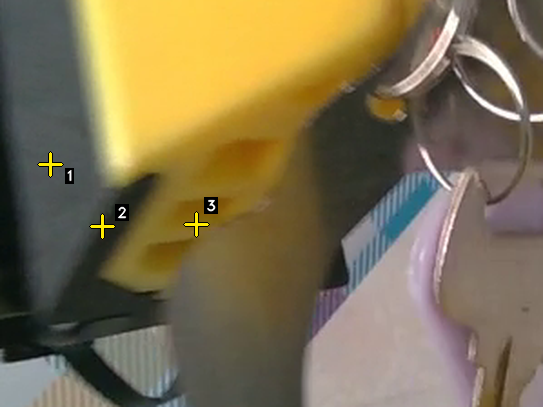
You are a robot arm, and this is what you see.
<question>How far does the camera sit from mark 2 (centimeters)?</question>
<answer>Maybe 9 cm.</answer>
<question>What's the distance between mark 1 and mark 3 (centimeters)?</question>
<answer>My estimate is 2 cm.</answer>
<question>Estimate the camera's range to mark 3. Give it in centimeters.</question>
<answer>Looks like 10 cm.</answer>
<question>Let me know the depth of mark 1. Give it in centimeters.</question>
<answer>Depth: 10 cm.</answer>
